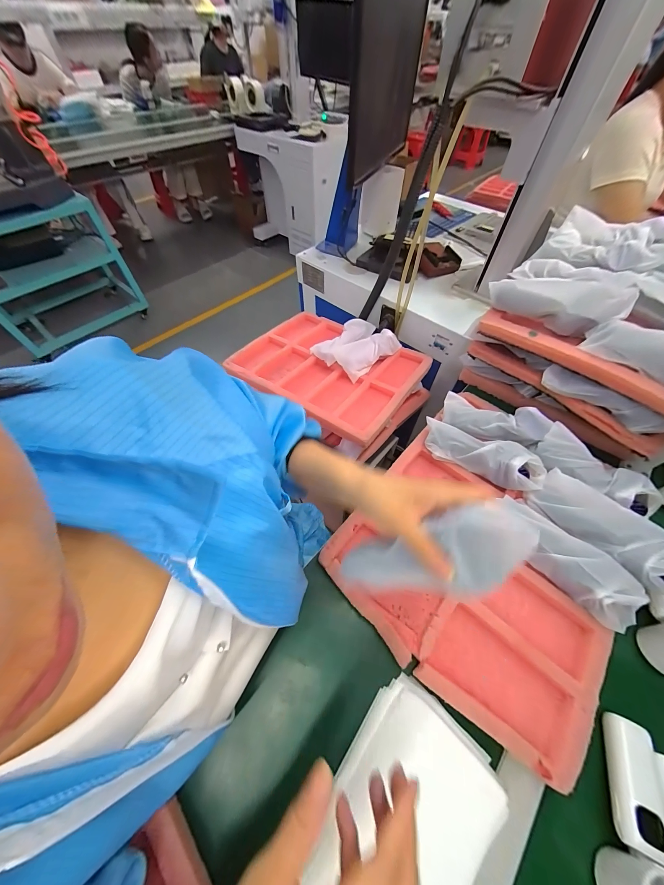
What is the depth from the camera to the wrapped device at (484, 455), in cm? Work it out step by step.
Edges: (428, 433), (543, 480)
True size across the view ≈ 20.2 cm
Size in pixels = √((543 - 428)² + (480 - 433)²) = 124 px
Focal length ≈ 280 px
Distance = focal length · true size / size in pixels = 280 · 20.2 / 124 = 45.6 cm
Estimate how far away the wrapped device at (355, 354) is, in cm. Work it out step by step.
Edges: (310, 351), (401, 346)
True size across the view ≈ 23.7 cm
Size in pixels = √((401 - 310)² + (351 - 346)²) = 91 px
Distance = focal length · true size / size in pixels = 280 · 23.7 / 91 = 72.9 cm
